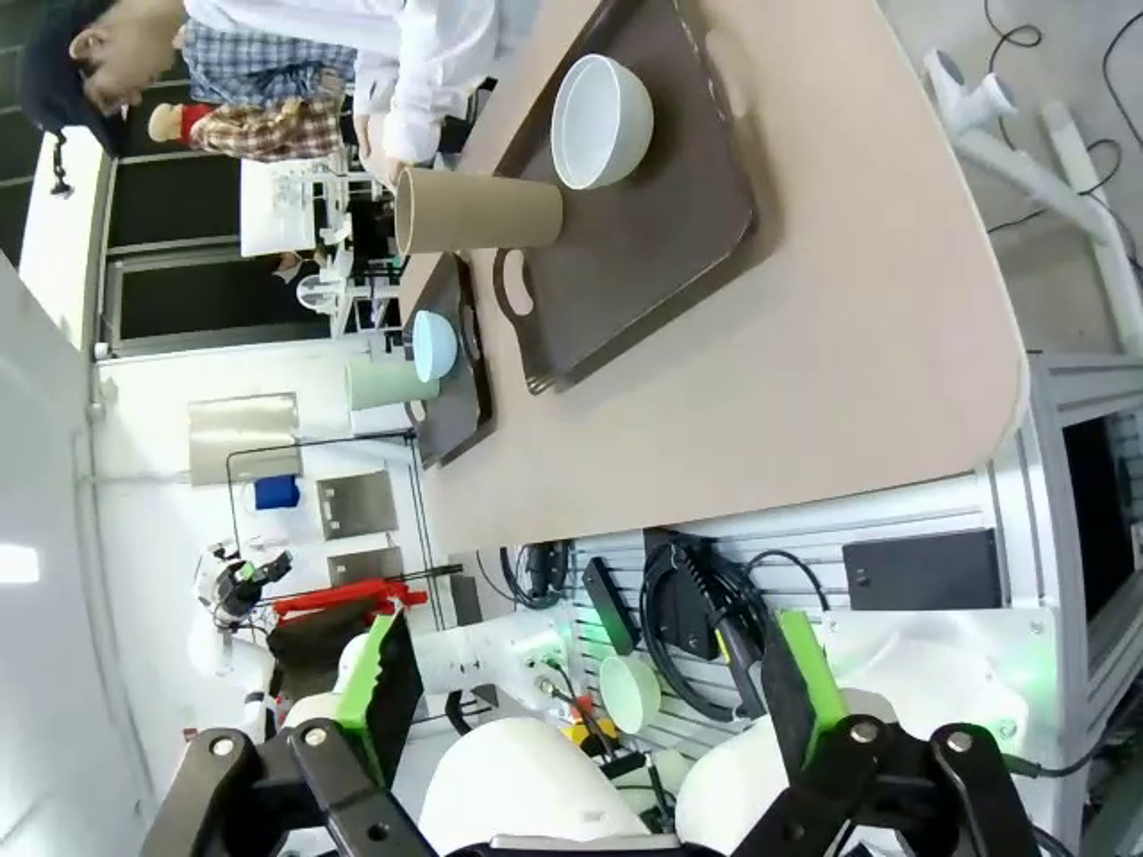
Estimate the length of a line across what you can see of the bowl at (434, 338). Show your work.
Physical size: about 9.9 cm
Edge pixels: (435, 315), (435, 379)
Apparent size = 379 - 315 = 64 px
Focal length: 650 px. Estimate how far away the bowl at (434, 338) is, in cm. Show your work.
Depth = focal length * physical size / apparent size = 650 * 9.9 / 64 = 100.5 cm
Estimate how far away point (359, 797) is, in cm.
8.2
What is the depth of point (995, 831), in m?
0.066
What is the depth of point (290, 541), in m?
4.293
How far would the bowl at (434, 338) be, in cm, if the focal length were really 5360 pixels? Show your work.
Depth = focal length * physical size / apparent size = 5360 * 9.9 / 64 = 829.1 cm
